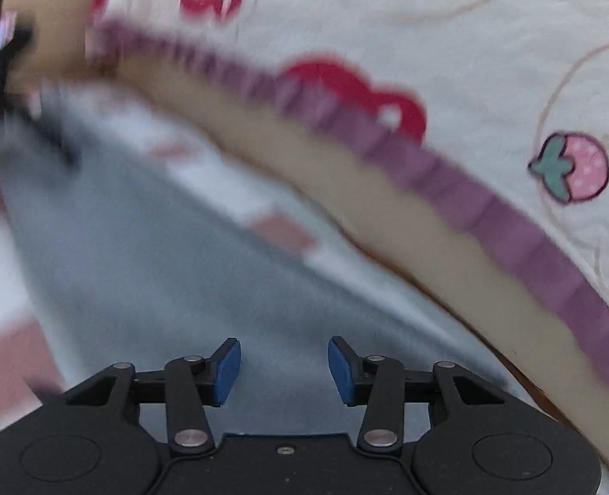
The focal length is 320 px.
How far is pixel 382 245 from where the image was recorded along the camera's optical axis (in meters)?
0.335

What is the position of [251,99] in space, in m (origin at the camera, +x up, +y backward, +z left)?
(0.193, -0.383, 0.065)

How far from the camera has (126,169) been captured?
0.318 m

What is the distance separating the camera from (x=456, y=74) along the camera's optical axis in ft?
0.758

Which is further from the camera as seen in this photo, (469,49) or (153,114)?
(153,114)

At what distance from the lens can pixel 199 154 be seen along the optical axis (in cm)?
39.7

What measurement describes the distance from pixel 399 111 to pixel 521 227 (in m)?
0.151

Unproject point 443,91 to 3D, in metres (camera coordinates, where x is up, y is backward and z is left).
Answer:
(0.140, -0.244, -0.124)

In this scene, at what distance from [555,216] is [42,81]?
1028 millimetres

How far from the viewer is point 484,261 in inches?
10.52

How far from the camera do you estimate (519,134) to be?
0.214 metres

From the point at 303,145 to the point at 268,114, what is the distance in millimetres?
66

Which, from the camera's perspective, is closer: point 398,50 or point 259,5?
point 398,50

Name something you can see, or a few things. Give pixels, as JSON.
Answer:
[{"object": "grey garment", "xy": [138, 267]}]

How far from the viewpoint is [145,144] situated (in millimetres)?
382

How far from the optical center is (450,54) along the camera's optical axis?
0.228 meters

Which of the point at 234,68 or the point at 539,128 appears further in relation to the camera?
the point at 234,68

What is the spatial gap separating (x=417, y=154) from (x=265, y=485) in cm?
29.0
